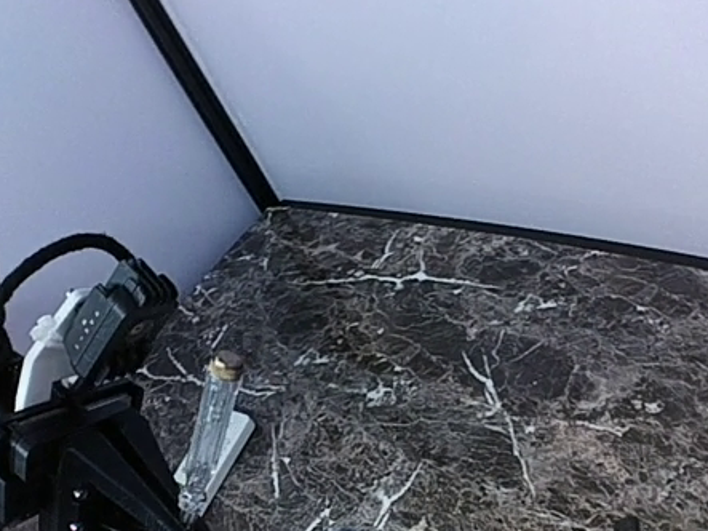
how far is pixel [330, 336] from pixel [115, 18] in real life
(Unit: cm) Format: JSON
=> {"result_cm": 55.4}
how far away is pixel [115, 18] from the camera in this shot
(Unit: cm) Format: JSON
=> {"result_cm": 69.7}
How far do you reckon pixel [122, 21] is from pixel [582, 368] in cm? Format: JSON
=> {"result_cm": 75.2}
